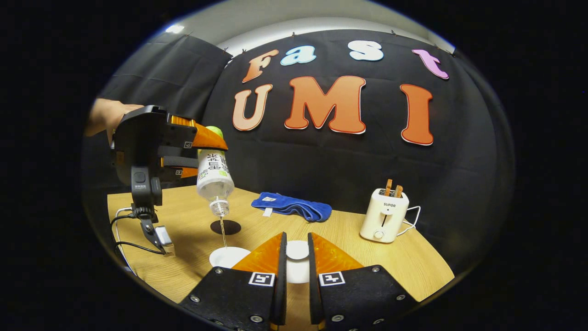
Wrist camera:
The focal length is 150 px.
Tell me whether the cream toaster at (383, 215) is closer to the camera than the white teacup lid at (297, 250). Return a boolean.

false

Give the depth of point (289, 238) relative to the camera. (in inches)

approximately 14.7 in

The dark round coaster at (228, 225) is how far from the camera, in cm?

approximately 39.6 cm

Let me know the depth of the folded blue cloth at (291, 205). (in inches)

approximately 21.7 in

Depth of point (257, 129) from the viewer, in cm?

approximately 70.2 cm

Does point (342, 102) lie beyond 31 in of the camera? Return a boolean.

false

